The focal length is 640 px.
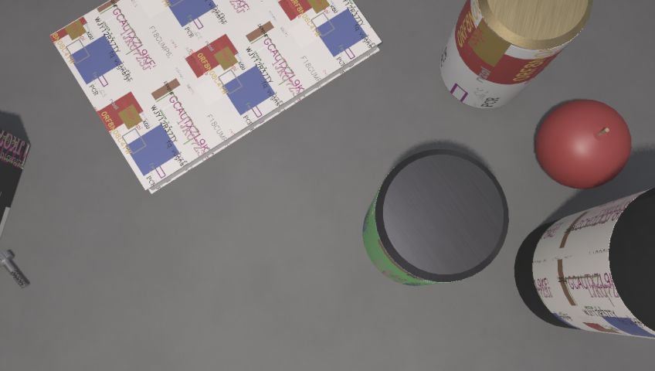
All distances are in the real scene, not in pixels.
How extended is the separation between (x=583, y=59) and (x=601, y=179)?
108 millimetres

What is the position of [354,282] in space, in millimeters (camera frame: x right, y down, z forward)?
(19, 68, 450)

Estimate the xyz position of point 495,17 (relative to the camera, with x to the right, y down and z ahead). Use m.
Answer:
(0.093, -0.093, 0.355)

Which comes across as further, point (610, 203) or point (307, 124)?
point (307, 124)

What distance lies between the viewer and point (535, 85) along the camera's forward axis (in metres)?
0.476

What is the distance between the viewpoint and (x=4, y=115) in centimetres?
46.7

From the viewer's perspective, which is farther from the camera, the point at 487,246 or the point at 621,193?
the point at 621,193

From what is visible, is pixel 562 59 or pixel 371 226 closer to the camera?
pixel 371 226

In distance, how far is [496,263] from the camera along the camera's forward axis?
0.453 m

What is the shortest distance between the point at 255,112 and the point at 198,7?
90 mm

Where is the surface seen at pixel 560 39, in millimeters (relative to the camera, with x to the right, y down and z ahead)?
(129, -81, 355)

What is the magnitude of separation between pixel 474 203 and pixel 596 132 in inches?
4.76

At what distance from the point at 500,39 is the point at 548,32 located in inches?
1.03

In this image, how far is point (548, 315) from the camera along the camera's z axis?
42.1cm

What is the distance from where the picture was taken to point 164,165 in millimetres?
445

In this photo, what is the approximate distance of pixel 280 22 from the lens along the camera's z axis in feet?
1.524

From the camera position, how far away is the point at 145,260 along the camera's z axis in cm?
45.0

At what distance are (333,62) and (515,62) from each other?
0.445 ft

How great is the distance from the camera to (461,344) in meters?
0.443

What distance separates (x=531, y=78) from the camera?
1.358ft

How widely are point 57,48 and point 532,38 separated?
326 mm
